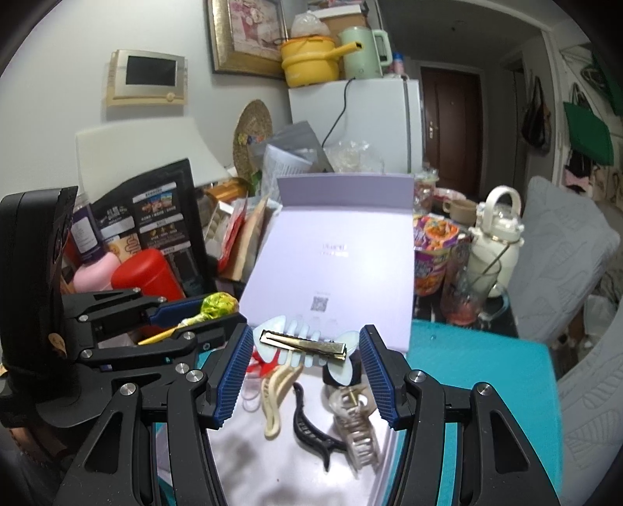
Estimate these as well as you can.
point column 383, row 301-to-point column 437, row 268 depth gap ... 3 inches
point column 442, row 368-to-point column 374, row 99 depth gap ... 17 inches
point column 404, row 309-to-point column 237, row 215 depth gap ... 6 inches
distance from camera to point column 219, row 255 ... 16 inches
Euclidean distance point column 374, row 99 to point column 219, row 255 ... 30 inches
straight-line distance point column 237, row 215 to point column 383, row 301 ... 11 inches
